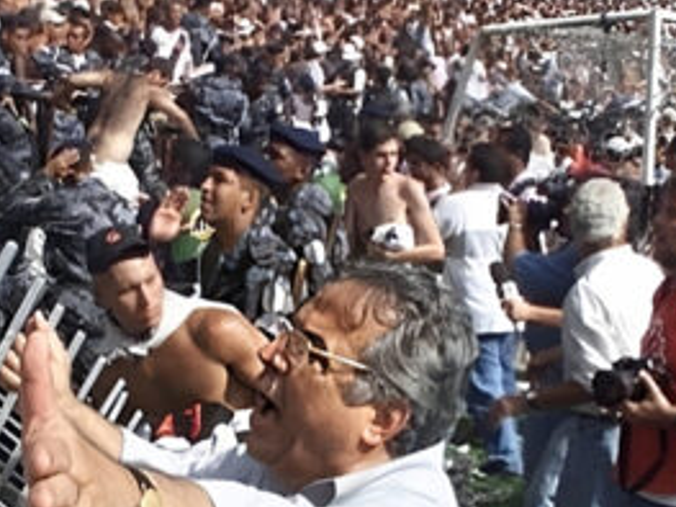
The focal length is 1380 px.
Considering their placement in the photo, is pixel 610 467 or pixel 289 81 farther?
pixel 289 81

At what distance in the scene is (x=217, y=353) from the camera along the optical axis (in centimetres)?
371

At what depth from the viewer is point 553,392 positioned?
15.7 feet

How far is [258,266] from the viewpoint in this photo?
6.41m

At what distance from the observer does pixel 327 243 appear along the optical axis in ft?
25.4

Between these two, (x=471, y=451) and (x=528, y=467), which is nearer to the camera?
(x=528, y=467)

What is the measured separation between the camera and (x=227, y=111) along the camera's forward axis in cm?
1065

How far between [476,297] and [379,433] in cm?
540

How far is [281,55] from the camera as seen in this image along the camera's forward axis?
14.8 metres

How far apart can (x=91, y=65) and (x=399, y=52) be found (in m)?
8.14

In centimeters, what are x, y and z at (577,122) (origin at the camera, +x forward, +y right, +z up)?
(1136, 192, 106)

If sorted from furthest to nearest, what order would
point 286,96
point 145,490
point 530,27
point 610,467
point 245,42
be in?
point 245,42 → point 286,96 → point 530,27 → point 610,467 → point 145,490

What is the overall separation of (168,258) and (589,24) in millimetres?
4574

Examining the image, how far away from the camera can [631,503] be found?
4322mm

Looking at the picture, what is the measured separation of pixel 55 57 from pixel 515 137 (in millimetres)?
3278

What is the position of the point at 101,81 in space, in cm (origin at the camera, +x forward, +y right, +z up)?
(845, -146, 106)

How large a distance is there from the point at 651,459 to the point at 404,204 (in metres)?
3.18

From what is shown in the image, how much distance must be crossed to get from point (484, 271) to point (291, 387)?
544 cm

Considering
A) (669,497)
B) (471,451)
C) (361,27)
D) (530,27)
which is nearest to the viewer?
(669,497)

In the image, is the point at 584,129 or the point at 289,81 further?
the point at 289,81

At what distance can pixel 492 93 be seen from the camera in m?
12.5

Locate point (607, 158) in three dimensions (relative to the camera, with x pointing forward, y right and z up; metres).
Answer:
(10.06, 1.92, 0.68)

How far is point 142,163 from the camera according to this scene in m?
8.83
